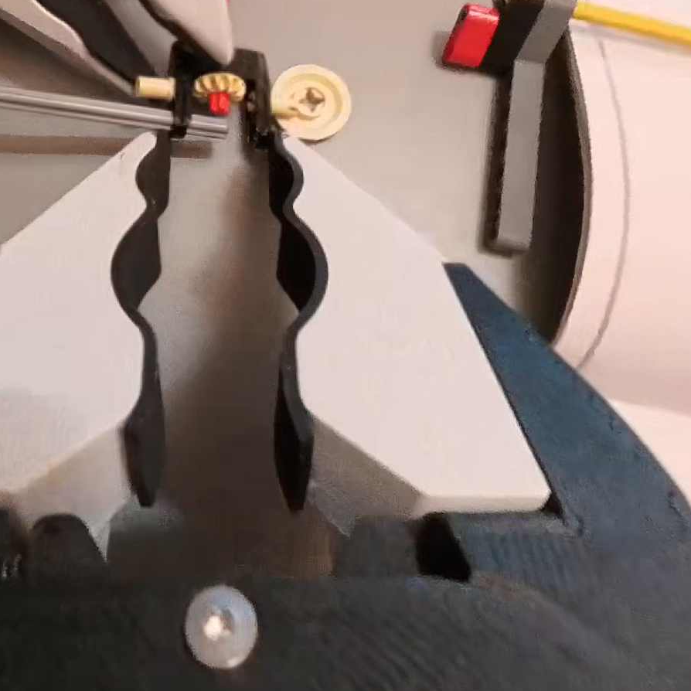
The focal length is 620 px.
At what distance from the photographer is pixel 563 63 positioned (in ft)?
0.56

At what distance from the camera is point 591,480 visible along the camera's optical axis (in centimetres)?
7.6

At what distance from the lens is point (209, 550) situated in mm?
142

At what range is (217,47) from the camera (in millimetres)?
125

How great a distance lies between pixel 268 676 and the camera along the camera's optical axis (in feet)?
0.18

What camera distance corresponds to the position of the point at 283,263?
0.358 ft

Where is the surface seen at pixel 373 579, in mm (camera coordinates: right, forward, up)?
(1, 60, -18)

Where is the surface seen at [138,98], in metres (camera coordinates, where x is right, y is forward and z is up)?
(-0.051, 0.138, 0.061)

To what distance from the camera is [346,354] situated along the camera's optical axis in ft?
0.27

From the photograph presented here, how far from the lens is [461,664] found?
0.06 metres

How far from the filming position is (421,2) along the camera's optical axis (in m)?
0.16

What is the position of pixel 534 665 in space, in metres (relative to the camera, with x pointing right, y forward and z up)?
(0.013, 0.059, -0.023)
